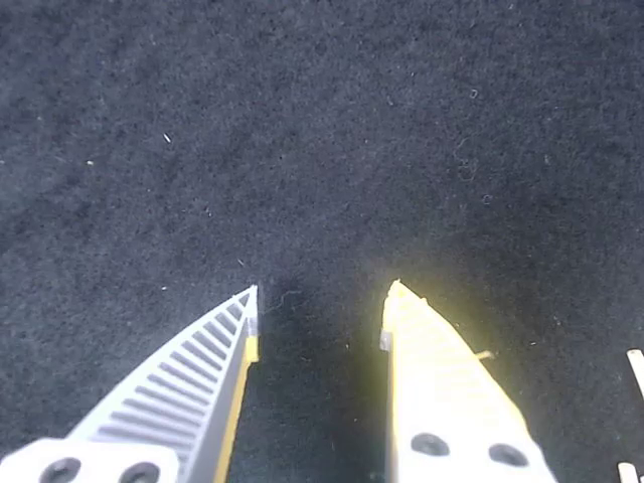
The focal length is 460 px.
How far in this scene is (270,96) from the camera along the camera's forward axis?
0.436 feet

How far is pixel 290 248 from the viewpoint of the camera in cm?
13.4

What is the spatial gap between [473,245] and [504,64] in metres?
0.055

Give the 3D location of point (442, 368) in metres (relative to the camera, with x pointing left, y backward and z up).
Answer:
(-0.027, -0.094, -0.027)

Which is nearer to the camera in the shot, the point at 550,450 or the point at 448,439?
the point at 448,439

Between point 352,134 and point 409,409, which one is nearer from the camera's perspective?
point 409,409

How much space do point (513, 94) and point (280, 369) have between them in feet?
0.356

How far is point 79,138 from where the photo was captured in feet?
0.421

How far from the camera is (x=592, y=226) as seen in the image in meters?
0.143

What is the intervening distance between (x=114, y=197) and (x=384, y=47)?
90mm

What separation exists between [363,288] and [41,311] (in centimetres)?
9.1

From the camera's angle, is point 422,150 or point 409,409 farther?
point 422,150

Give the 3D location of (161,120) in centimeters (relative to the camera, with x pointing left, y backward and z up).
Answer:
(4.2, -13.0, 3.3)

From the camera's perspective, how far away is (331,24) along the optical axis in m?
0.134

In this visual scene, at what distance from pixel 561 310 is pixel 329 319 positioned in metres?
0.073

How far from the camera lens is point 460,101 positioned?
13.8 centimetres

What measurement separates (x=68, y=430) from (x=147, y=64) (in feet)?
0.346

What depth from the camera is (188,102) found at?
131 millimetres

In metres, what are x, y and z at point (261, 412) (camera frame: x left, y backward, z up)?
(0.015, -0.134, -0.052)

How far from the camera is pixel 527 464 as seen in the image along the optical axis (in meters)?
0.071

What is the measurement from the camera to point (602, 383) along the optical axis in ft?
0.478
